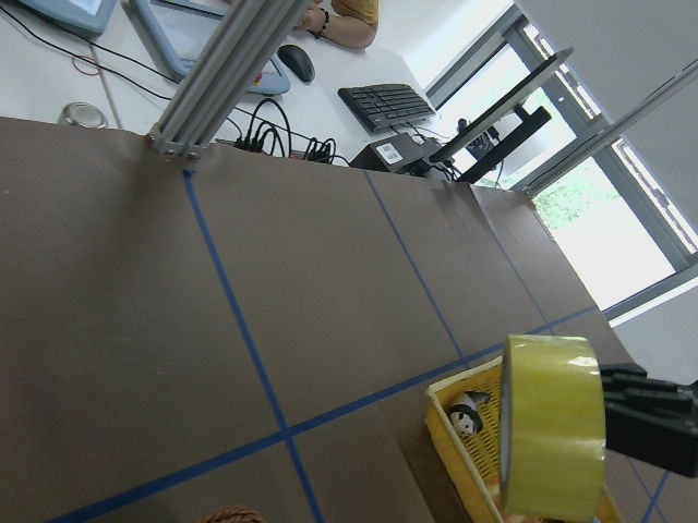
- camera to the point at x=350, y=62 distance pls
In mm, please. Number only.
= 1504
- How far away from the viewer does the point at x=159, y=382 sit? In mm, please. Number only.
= 475
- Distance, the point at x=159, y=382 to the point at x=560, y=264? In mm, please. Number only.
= 1229
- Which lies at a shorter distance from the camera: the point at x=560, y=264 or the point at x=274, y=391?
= point at x=274, y=391
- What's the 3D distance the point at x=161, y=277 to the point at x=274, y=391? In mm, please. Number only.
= 173
